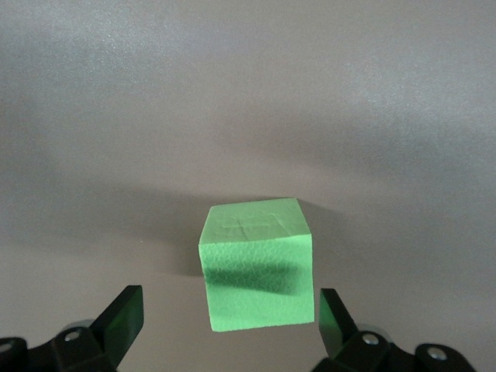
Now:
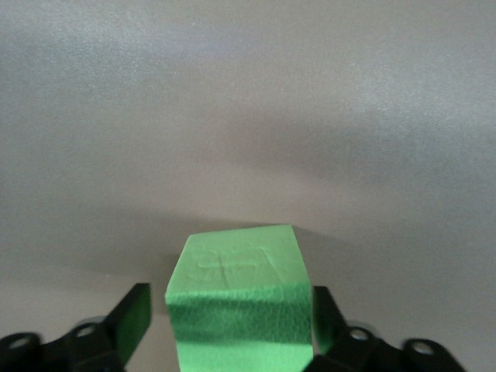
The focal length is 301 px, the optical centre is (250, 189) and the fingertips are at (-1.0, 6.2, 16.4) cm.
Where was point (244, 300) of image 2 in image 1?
[260, 249]
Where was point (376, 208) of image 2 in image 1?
[367, 184]
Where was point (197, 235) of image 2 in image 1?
[217, 206]
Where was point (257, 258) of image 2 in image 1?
[269, 221]
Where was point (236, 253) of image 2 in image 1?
[252, 218]
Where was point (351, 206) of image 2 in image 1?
[346, 183]
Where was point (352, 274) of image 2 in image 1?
[346, 240]
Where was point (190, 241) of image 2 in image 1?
[212, 210]
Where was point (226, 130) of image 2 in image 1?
[242, 118]
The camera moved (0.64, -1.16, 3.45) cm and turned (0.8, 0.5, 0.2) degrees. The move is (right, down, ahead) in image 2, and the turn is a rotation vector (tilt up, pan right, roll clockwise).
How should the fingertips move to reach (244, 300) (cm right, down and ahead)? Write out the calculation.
In image 1: (260, 249)
Lens distortion: small
Without the rotation = (260, 249) rotated by (-0.8, -0.5, -0.2) degrees = (258, 253)
Parallax in y = 253 - 300 = -47 px
Pixels from centre = 253 - 189 = 64 px
Depth = (focal length * move down - pixels from centre * move ahead) / parallax = (301 * (-1.16) - 64 * 3.45) / (-47) = (-349.16 - 220.8) / (-47) = -569.96 / (-47) = 12.1 cm
Right of the camera = (x - centre x) * depth / focal length = (244 - 250) * 12.1 / 301 = -0.2 cm
Down from the camera = (y - centre y) * depth / focal length = (300 - 189) * 12.1 / 301 = 4.5 cm
Offset = (right, down, depth) - fingertips = (-0.2, 4.5, 12.1) - (-1.0, 6.2, 16.4) = (0.8, -1.7, -4.3) cm
Between the fingers? no
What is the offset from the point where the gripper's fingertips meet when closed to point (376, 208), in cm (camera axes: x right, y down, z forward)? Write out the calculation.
In image 1: (367, 184)
Lens distortion: small
Without the rotation = (367, 184) rotated by (-0.8, -0.5, -0.2) degrees = (364, 188)
Parallax in y = 188 - 208 = -20 px
Pixels from centre = 188 - 189 = -1 px
Depth = (focal length * move down - pixels from centre * move ahead) / parallax = (301 * (-1.16) - (-1) * 3.45) / (-20) = (-349.16 - (-3.45)) / (-20) = -345.71 / (-20) = 17.3 cm
Right of the camera = (x - centre x) * depth / focal length = (376 - 250) * 17.3 / 301 = 7.2 cm
Down from the camera = (y - centre y) * depth / focal length = (208 - 189) * 17.3 / 301 = 1.1 cm
Offset = (right, down, depth) - fingertips = (7.2, 1.1, 17.3) - (-1.0, 6.2, 16.4) = (8.2, -5.1, 0.9) cm
Between the fingers? no
